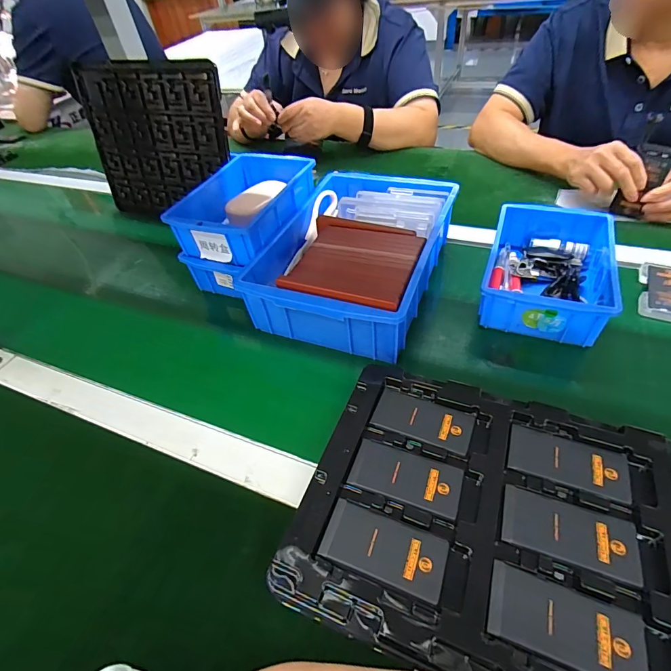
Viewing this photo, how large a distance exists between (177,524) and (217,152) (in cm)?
57.4

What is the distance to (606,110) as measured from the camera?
0.766 m

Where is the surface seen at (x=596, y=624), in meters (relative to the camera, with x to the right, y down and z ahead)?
(0.167, 0.185, 0.247)

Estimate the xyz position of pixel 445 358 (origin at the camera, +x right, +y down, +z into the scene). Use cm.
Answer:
(12.8, 2.6, 44.9)

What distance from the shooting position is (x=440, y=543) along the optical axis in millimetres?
287

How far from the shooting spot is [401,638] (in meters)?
0.246

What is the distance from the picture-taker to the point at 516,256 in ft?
1.777

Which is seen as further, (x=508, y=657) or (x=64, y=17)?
(x=64, y=17)

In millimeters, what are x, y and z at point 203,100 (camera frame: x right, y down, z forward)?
(-207, -370, 607)

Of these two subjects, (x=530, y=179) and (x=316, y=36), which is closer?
(x=530, y=179)

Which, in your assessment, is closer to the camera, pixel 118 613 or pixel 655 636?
pixel 655 636

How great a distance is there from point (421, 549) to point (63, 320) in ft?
2.042

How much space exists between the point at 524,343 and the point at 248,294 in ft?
1.092

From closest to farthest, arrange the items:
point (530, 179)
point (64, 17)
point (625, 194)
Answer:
1. point (625, 194)
2. point (530, 179)
3. point (64, 17)

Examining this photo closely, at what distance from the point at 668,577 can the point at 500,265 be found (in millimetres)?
375

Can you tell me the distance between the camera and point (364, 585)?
27.0 centimetres

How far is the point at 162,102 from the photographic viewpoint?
0.643m

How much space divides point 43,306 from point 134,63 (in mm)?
435

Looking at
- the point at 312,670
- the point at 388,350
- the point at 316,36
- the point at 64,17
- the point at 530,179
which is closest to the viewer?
the point at 312,670

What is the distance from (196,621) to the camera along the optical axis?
299 mm

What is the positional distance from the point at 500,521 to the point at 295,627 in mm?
171

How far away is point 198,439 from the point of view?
1.304 ft

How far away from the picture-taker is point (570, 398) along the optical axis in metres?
0.391
